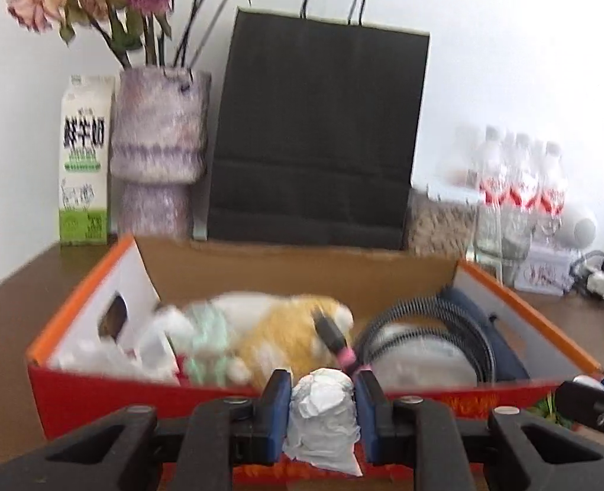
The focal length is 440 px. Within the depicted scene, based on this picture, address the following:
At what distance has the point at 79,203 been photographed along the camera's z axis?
1.850 feet

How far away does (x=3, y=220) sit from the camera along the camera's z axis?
0.658 metres

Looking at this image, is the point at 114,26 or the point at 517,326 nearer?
the point at 517,326

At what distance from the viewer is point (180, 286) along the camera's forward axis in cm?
41.3

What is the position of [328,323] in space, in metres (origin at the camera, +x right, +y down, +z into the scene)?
(0.016, 0.047, 0.264)

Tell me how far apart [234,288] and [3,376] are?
229 millimetres

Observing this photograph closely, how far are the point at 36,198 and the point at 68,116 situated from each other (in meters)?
0.204

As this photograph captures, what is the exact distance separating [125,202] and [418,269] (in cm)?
39.1

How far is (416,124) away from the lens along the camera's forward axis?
54.0cm

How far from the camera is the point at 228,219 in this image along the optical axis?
568mm

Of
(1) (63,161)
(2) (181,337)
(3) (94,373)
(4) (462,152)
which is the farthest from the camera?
(4) (462,152)

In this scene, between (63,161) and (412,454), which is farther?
(63,161)

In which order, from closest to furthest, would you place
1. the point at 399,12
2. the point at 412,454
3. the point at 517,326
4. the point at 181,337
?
the point at 412,454, the point at 181,337, the point at 517,326, the point at 399,12

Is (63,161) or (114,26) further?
(63,161)

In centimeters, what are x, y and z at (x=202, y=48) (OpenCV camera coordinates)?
(-14.8, -28.9, 59.2)

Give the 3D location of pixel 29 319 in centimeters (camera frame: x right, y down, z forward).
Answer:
(-25.9, 6.5, 35.7)

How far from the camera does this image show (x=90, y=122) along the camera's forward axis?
540mm

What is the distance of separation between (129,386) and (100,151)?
465 mm

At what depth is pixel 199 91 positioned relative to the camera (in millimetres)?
540

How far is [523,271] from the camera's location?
1.949 feet

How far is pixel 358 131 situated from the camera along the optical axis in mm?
552

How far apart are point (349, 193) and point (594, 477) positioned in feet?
1.732

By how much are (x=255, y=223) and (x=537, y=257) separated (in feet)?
1.343
